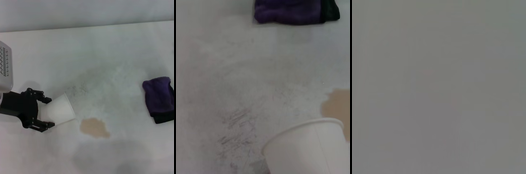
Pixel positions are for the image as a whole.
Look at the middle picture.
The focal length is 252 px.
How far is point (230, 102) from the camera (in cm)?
30.9
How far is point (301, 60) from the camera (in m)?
0.35
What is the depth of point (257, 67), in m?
0.34
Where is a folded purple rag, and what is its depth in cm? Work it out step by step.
Position in the image: (295, 4)
Edges: (254, 4), (335, 3)
Apparent size = sqrt((335 - 254)^2 + (4 - 3)^2) = 81 px
True size: about 12.9 cm
Distance = focal length * true size / apparent size = 252 * 12.9 / 81 = 40.1 cm
